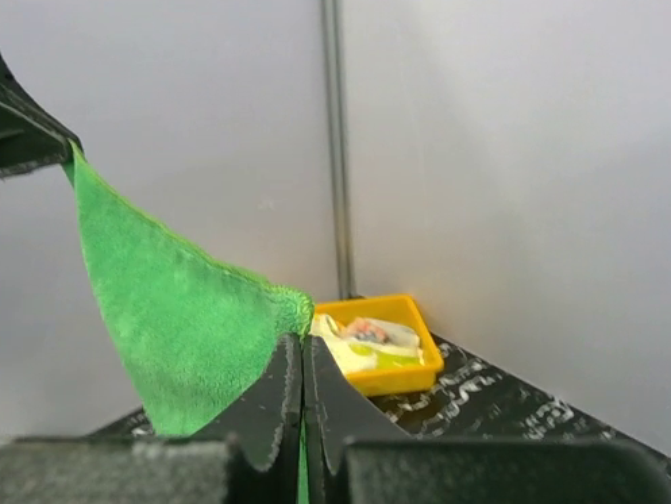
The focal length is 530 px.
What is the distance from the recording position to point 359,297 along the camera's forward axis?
1252 millimetres

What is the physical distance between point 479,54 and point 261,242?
0.528 meters

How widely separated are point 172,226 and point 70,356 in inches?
11.20

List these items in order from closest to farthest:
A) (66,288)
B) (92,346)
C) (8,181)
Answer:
(8,181)
(66,288)
(92,346)

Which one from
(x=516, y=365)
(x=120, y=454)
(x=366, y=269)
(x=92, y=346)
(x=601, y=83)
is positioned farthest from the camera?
(x=366, y=269)

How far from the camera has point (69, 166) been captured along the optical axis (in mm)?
333

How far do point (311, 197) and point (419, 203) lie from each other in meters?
0.239

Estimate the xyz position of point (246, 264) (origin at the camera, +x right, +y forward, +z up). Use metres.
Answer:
(-0.181, 1.068, -0.025)

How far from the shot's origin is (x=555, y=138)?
764 millimetres

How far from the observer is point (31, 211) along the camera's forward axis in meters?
0.775

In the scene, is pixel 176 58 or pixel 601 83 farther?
pixel 176 58

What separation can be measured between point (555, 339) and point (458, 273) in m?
0.205

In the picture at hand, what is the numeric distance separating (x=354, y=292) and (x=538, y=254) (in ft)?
1.667

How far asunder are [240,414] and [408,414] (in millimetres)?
857

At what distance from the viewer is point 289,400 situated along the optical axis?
0.095 m

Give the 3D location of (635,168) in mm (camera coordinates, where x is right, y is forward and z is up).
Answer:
(384, 698, 107)

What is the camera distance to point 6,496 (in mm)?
30

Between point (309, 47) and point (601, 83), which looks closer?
point (601, 83)

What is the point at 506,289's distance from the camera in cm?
91.9

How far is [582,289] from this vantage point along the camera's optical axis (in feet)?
2.656

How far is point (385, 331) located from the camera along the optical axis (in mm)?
1060

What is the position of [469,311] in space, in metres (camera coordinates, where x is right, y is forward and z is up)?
(0.251, 1.005, -0.113)

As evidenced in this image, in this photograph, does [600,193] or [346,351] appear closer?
[600,193]
